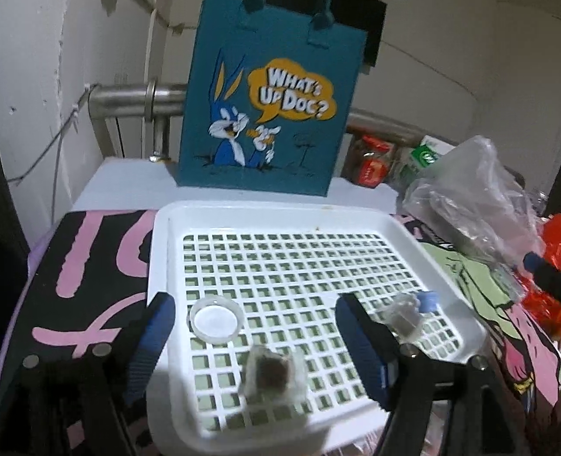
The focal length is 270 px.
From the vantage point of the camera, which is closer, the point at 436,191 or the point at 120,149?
the point at 436,191

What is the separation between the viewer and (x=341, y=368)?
0.19 meters

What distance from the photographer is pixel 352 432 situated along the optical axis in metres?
0.12

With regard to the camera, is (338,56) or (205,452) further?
(338,56)

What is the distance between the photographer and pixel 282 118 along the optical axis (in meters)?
0.39

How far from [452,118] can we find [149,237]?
252.5 cm

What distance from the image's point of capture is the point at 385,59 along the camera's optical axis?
146.1cm

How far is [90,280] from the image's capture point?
0.663ft

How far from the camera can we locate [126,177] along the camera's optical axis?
0.37m

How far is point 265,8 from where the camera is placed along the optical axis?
0.946ft

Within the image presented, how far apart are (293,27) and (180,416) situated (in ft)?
1.51

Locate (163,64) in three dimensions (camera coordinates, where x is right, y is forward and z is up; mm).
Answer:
(-613, 1148, 889)

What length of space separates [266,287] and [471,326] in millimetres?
236

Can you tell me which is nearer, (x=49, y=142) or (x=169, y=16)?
(x=49, y=142)

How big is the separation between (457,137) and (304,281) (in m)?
2.57

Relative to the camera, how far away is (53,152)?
0.866 ft

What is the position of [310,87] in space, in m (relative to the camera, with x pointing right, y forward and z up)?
(0.050, 0.375, 0.217)

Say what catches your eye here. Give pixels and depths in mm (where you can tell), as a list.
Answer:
- blue clip (428, 301): 230 mm
- teal cartoon tote bag (259, 104): 372 mm
- white slotted tray (281, 209): 318 mm
- small clear packet (274, 373)
- round clear dish (217, 318)
